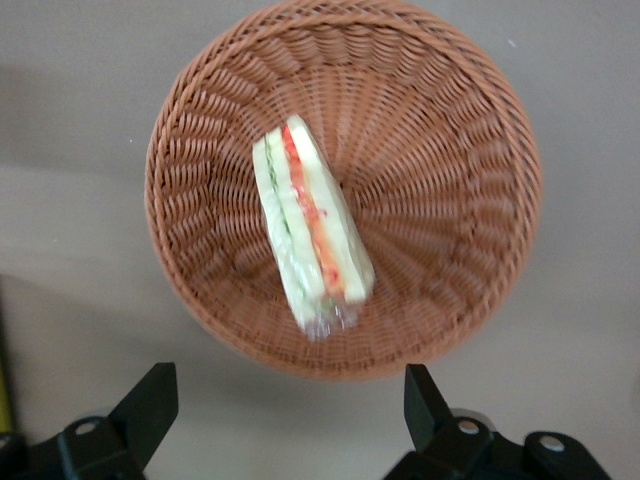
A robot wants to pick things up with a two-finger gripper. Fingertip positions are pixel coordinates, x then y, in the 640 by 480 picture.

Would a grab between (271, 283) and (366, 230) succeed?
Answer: Yes

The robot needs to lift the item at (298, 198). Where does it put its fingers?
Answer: [[272, 283], [364, 228]]

